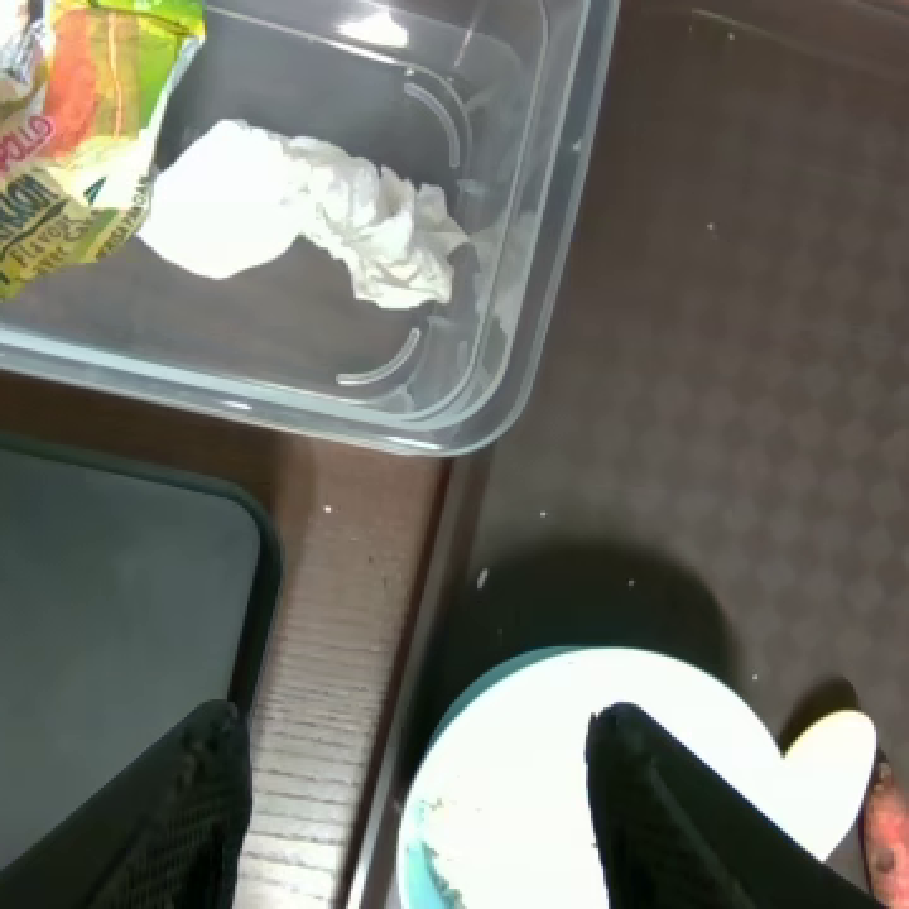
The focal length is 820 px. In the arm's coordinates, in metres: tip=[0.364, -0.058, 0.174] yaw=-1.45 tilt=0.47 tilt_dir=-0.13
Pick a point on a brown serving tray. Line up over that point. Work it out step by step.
Brown serving tray: at (849, 468)
Spot straight below the gripper: (343, 553)
Error right in the picture ≈ 0.181 m
Error up in the picture ≈ 0.030 m
Picture right, in the arm's axes = (cos(yaw), sin(yaw)) = (cos(-1.45), sin(-1.45)) = (0.121, -0.993)
Picture up, in the arm's axes = (-sin(yaw), cos(yaw)) = (0.993, 0.121)
Move = error right × picture right + error up × picture up = 0.181 × (0.121, -0.993) + 0.030 × (0.993, 0.121) = (0.052, -0.176) m
New position = tip + move = (0.364, -0.058) + (0.052, -0.176) = (0.416, -0.234) m
Distance to move = √(0.052² + (-0.176)²) = 0.184 m
Already lined up (within 0.02 m)? 0.184 ≥ 0.02, so no
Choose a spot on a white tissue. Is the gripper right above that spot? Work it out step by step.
White tissue: at (253, 190)
Spot straight below the gripper: (343, 553)
Error right in the picture ≈ -0.029 m
Error up in the picture ≈ 0.110 m
Picture right, in the arm's axes = (cos(yaw), sin(yaw)) = (cos(-1.45), sin(-1.45)) = (0.121, -0.993)
Picture up, in the arm's axes = (-sin(yaw), cos(yaw)) = (0.993, 0.121)
Move = error right × picture right + error up × picture up = -0.029 × (0.121, -0.993) + 0.110 × (0.993, 0.121) = (0.106, 0.042) m
New position = tip + move = (0.364, -0.058) + (0.106, 0.042) = (0.470, -0.016) m
Distance to move = √(0.106² + 0.042²) = 0.114 m
Lined up (within 0.02 m)? 0.114 ≥ 0.02, so no
